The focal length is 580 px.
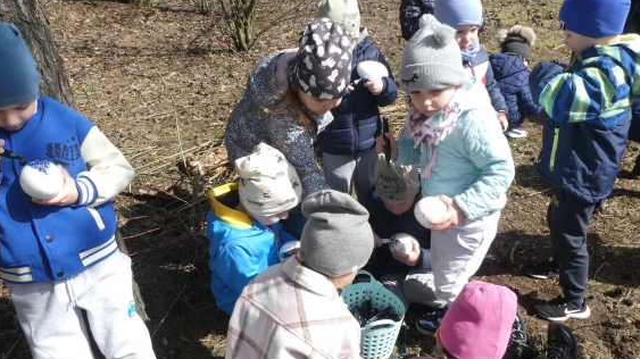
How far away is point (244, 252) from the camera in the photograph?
121 inches

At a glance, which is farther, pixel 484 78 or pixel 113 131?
pixel 113 131

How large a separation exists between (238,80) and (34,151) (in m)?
4.37

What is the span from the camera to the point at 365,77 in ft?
11.3

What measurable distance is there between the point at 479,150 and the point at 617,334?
1665 millimetres

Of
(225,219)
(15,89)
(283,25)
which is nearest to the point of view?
(15,89)

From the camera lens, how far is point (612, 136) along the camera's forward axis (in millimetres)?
3083

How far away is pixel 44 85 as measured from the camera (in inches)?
111

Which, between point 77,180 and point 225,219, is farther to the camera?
point 225,219

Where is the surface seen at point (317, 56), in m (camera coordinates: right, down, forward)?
(-0.01, -0.62, 2.98)

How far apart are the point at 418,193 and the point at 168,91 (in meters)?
3.79

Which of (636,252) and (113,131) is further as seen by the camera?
(113,131)

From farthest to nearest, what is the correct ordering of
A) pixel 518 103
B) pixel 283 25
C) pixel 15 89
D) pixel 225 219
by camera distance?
pixel 283 25
pixel 518 103
pixel 225 219
pixel 15 89

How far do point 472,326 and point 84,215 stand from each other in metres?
1.68

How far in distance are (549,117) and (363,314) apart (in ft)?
5.01

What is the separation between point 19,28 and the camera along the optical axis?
2658mm

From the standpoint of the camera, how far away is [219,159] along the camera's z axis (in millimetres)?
4978

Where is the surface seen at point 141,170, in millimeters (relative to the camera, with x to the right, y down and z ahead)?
(-1488, -70, 4947)

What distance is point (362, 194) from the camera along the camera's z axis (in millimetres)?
3983

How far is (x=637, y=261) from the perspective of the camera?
409 centimetres

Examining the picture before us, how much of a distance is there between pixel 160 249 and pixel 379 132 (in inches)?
68.5

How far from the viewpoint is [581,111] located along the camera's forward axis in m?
2.94

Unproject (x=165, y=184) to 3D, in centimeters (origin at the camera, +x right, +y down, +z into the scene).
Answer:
(-126, 4, 482)
